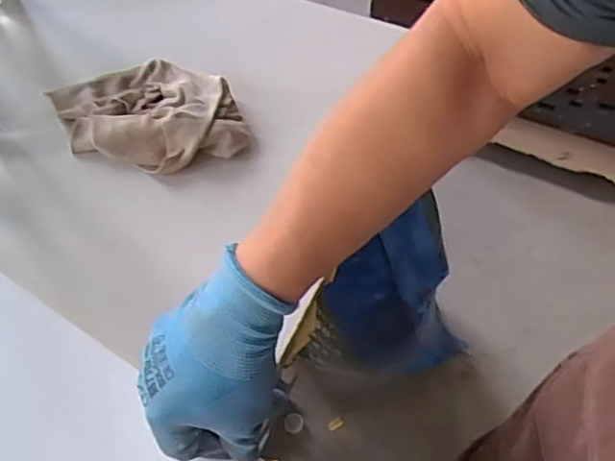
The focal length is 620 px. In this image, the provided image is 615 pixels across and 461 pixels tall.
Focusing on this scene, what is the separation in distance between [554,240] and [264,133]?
1186mm

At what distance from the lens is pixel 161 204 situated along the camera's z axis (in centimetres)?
59.5

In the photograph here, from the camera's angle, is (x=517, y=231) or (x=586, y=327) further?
(x=517, y=231)

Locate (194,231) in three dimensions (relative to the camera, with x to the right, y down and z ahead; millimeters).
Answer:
(-106, 1, 581)

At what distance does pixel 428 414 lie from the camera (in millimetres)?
1319

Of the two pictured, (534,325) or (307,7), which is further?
(534,325)

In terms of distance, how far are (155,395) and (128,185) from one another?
286 mm

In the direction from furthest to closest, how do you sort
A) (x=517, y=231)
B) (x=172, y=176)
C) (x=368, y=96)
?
(x=517, y=231), (x=172, y=176), (x=368, y=96)

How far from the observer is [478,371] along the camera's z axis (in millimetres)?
1395

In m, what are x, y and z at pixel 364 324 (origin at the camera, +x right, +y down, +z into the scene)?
(0.079, 0.130, 0.857)

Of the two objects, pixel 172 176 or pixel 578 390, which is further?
pixel 172 176

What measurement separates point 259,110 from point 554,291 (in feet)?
3.595

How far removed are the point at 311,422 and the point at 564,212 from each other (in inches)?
36.70

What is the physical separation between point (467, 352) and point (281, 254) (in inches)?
45.94

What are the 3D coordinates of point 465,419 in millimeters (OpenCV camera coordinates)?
(339, 405, 1324)

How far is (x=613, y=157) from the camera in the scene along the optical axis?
1.752m

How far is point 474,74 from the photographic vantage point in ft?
1.112

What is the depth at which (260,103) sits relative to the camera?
675mm

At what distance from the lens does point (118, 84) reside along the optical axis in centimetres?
68.1

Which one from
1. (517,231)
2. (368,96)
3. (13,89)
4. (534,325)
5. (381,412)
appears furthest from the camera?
(517,231)

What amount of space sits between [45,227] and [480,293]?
1148 mm

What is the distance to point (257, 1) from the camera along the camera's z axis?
824 mm

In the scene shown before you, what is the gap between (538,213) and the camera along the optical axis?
1.693 metres
